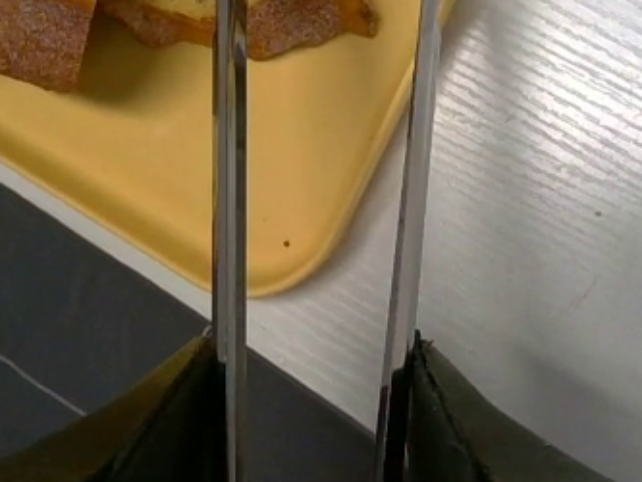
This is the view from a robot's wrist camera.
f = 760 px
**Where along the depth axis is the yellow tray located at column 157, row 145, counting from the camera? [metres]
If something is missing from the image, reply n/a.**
Around 0.239 m

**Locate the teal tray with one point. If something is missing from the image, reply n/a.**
n/a

